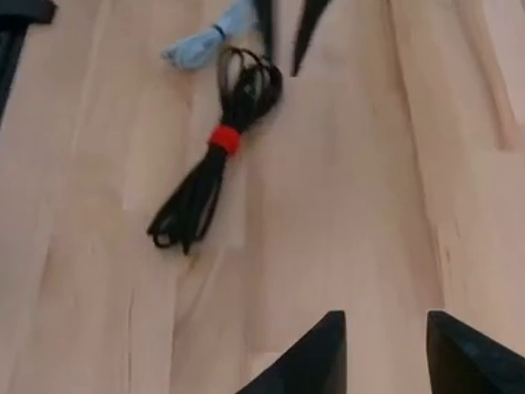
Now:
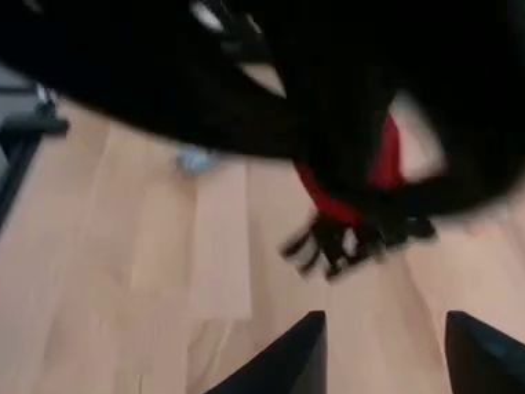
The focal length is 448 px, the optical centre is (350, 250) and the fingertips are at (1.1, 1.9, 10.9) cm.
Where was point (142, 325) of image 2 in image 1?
[133, 256]
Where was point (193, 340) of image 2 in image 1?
[183, 273]
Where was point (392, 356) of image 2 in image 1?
[388, 296]
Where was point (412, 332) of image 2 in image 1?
[415, 272]
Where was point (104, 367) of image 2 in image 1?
[95, 301]
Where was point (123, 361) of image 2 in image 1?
[113, 295]
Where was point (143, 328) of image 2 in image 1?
[134, 259]
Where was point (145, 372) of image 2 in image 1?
[135, 308]
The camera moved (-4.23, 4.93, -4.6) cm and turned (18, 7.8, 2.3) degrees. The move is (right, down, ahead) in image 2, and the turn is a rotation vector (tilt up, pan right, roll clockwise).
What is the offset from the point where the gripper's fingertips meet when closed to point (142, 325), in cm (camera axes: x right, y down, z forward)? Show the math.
In image 1: (133, 256)
Lens distortion: small
Corrected for the turn = (133, 256) rotated by (-18, -7.8, -2.3) degrees = (38, 421)
Shift in x = 38 - 142 = -104 px
Pixels from centre = 38 - 350 = -312 px
Depth = (focal length · move right - pixels from centre · move ahead) / shift = (448 · (-4.23) - (-312) · (-4.6)) / (-104) = (-1895.04 - 1435.2) / (-104) = -3330.24 / (-104) = 32.0 cm
Right of the camera = (x - centre x) · depth / focal length = (142 - 350) · 32.0 / 448 = -14.9 cm
Down from the camera = (y - centre y) · depth / focal length = (325 - 250) · 32.0 / 448 = 5.4 cm
Offset = (right, down, depth) - fingertips = (-14.9, 5.4, 32.0) - (1.1, 1.9, 10.9) = (-16.0, 3.5, 21.1) cm
Would closing now pinch that exact spot? no
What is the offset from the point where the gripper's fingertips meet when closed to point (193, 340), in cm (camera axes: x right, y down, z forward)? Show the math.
In image 1: (183, 273)
Lens distortion: small
Corrected for the turn = (183, 273) rotated by (-18, -7.8, -2.3) degrees = (97, 438)
Shift in y = 438 - 340 = 98 px
Pixels from centre = 438 - 250 = 188 px
Depth = (focal length · move down - pixels from centre · move ahead) / shift = (448 · 4.93 - 188 · (-4.6)) / 98 = (2208.64 - (-864.8)) / 98 = 3073.44 / 98 = 31.4 cm
Right of the camera = (x - centre x) · depth / focal length = (193 - 350) · 31.4 / 448 = -11.0 cm
Down from the camera = (y - centre y) · depth / focal length = (340 - 250) · 31.4 / 448 = 6.3 cm
Offset = (right, down, depth) - fingertips = (-11.0, 6.3, 31.4) - (1.1, 1.9, 10.9) = (-12.1, 4.4, 20.5) cm
Would closing now pinch that exact spot? no
